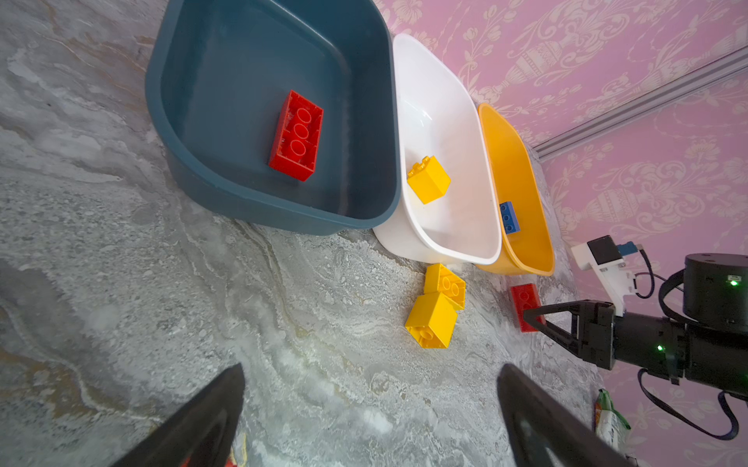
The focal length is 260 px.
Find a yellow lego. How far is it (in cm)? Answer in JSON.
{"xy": [429, 180], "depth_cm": 30.9}
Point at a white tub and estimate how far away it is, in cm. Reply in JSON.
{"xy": [448, 230], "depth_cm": 35.1}
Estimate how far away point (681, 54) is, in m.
0.527
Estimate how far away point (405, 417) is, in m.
0.235
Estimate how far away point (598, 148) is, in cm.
69.8
